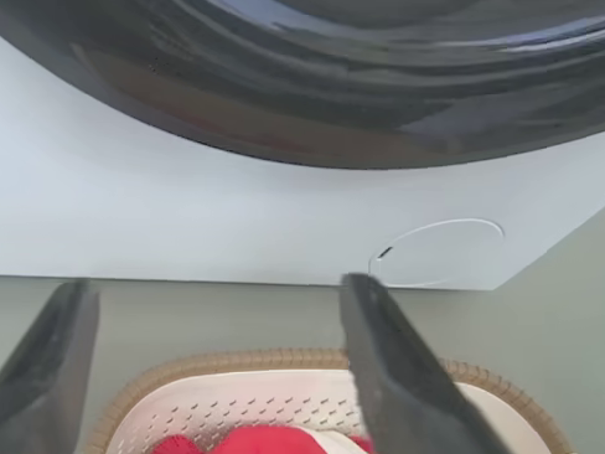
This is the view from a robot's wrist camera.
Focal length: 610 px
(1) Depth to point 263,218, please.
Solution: The camera sees point 263,218 at a depth of 44.3 cm.
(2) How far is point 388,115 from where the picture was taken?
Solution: The distance from the camera to point 388,115 comes out to 30.9 cm.
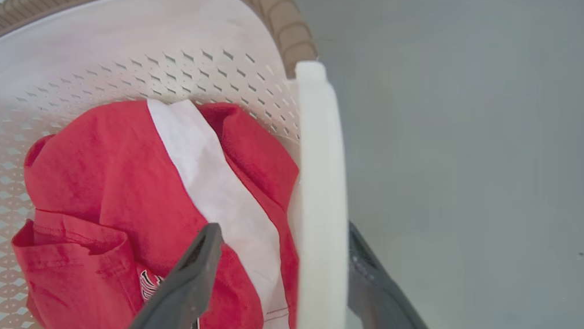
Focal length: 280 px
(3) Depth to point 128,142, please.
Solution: The camera sees point 128,142 at a depth of 19.0 cm.
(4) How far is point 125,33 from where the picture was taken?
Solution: The distance from the camera to point 125,33 comes out to 14.9 cm.
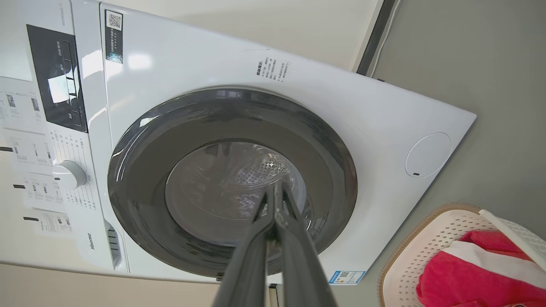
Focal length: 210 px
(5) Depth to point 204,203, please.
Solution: The camera sees point 204,203 at a depth of 47.6 cm.
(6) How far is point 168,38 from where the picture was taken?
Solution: The distance from the camera to point 168,38 comes out to 30.5 cm.
